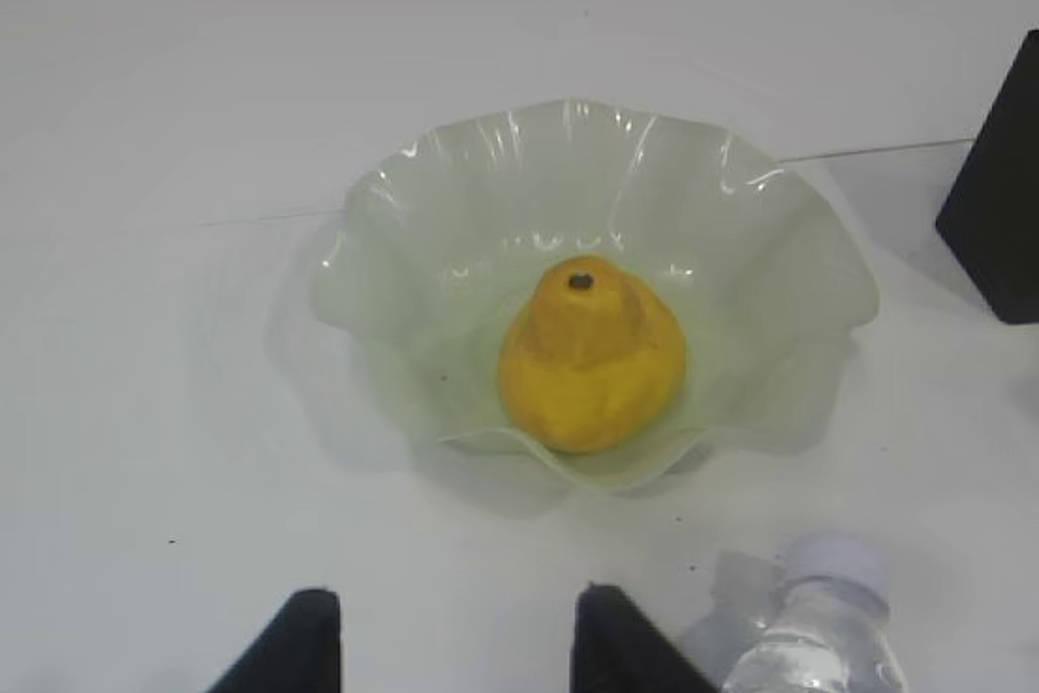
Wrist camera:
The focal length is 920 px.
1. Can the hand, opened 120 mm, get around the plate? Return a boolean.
False
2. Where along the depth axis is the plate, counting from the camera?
Around 414 mm
